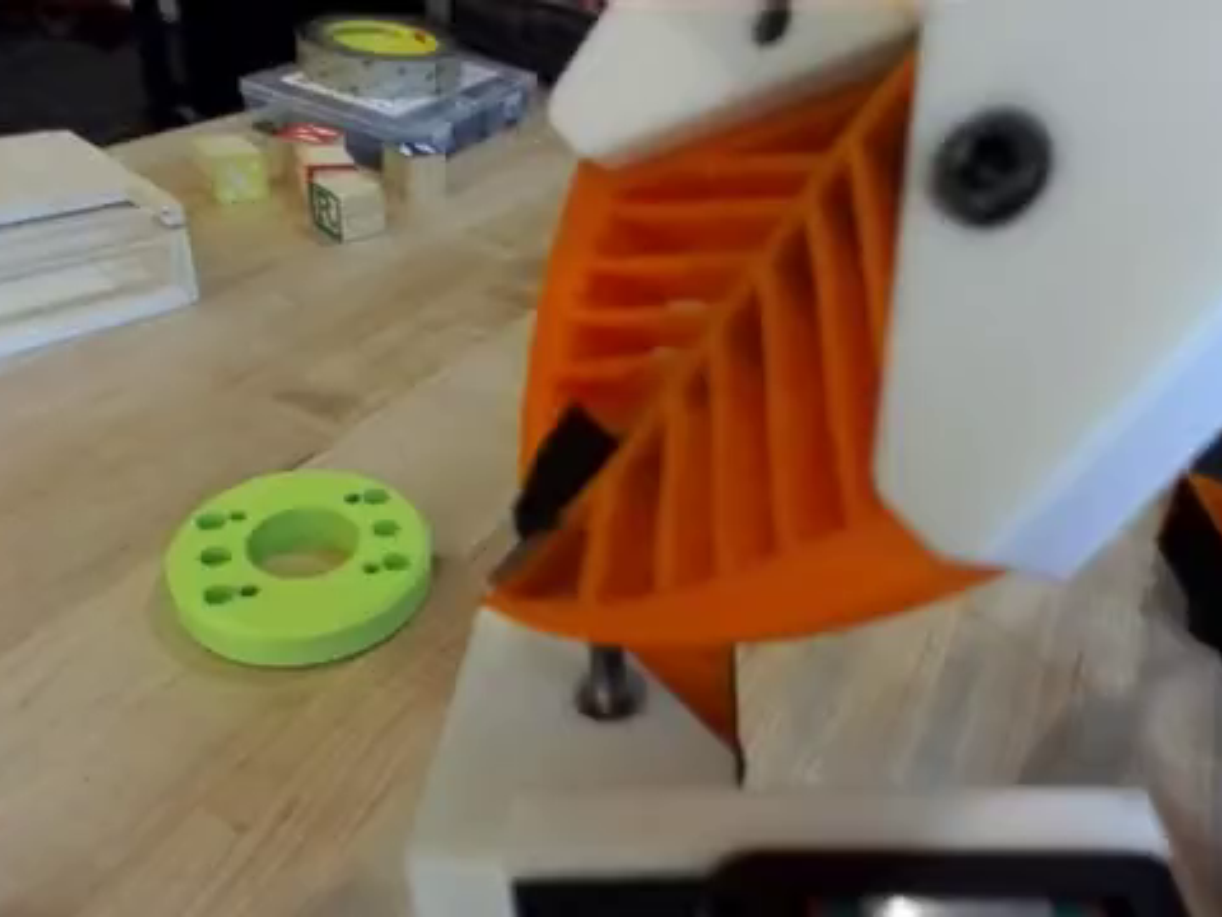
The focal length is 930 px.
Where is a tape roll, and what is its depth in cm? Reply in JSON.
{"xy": [375, 54], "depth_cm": 64.9}
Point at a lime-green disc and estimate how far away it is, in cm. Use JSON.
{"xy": [296, 561], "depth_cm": 35.4}
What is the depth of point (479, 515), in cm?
39.7
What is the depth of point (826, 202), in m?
0.111
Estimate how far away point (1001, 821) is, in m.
0.084
